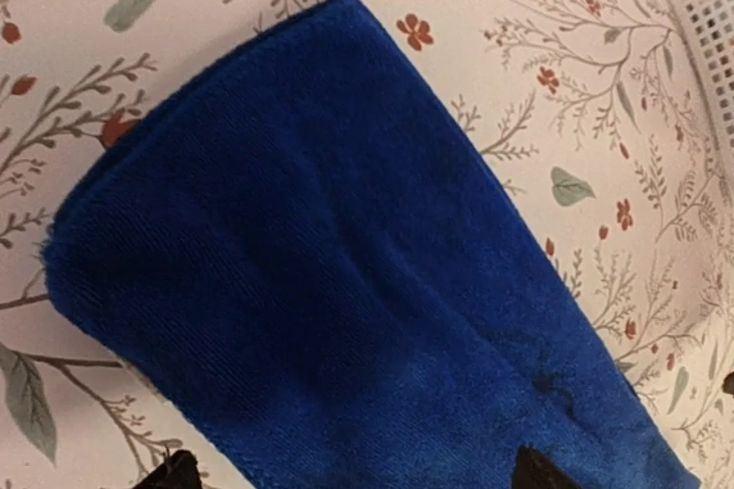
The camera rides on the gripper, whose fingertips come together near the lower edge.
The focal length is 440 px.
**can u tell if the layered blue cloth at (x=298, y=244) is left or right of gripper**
left

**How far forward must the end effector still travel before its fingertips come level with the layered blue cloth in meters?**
0.054

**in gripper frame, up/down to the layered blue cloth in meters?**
up 0.035

